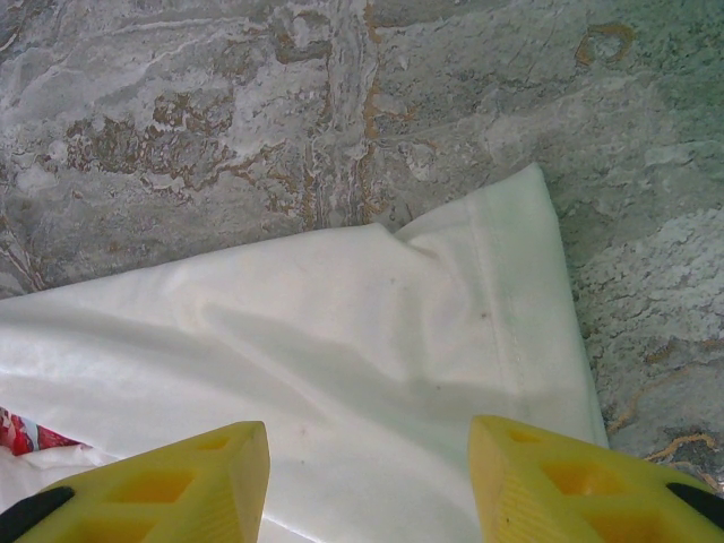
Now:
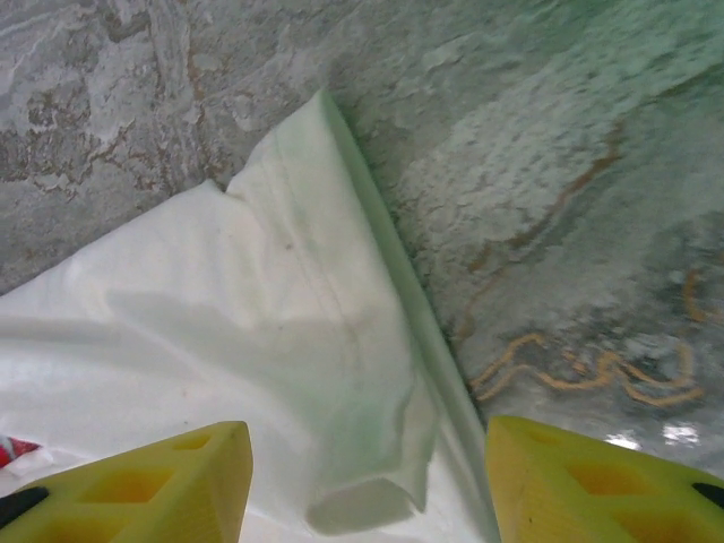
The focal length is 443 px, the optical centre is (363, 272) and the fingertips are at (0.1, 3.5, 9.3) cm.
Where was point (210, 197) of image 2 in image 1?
[382, 243]
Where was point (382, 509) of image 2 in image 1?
out of view
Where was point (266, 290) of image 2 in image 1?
[431, 347]
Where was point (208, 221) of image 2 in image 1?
[372, 265]
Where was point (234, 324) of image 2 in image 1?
[378, 371]
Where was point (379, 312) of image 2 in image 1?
[566, 396]
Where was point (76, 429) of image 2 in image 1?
[144, 438]
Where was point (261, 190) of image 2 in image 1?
[465, 255]
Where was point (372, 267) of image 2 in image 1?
[572, 352]
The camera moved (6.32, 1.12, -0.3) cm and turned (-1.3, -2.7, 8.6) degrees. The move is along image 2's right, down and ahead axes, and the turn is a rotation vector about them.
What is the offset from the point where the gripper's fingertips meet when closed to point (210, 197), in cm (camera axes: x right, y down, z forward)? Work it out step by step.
In image 1: (382, 243)
Lens distortion: small
Corrected for the turn = (382, 243) rotated by (1.3, 2.7, -8.6) degrees = (398, 229)
Parallax in x = 398 - 210 = 188 px
Pixels from centre = 398 - 363 = 35 px
Depth = (focal length * move right - pixels from centre * move ahead) / parallax = (443 * 6.32 - 35 * (-0.3)) / 188 = (2799.76 - (-10.5)) / 188 = 2810.26 / 188 = 14.9 cm
Right of the camera = (x - centre x) * depth / focal length = (210 - 363) * 14.9 / 443 = -5.1 cm
Down from the camera = (y - centre y) * depth / focal length = (197 - 272) * 14.9 / 443 = -2.5 cm
Offset = (right, down, depth) - fingertips = (-5.1, -2.5, 14.9) - (0.1, 3.5, 9.3) = (-5.2, -6.0, 5.6) cm
Would closing now pinch that exact spot? no
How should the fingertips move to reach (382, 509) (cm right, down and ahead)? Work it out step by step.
In image 1: out of view, so can't triangulate
Estimated depth: about 14.3 cm
Right of the camera = (x - centre x) * depth / focal length = (382 - 363) * 14.3 / 443 = 0.6 cm
Down from the camera = (y - centre y) * depth / focal length = (509 - 272) * 14.3 / 443 = 7.7 cm
Offset = (right, down, depth) - fingertips = (0.6, 7.7, 14.3) - (0.1, 3.5, 9.3) = (0.5, 4.2, 5.0) cm
Would closing now pinch that exact spot? no
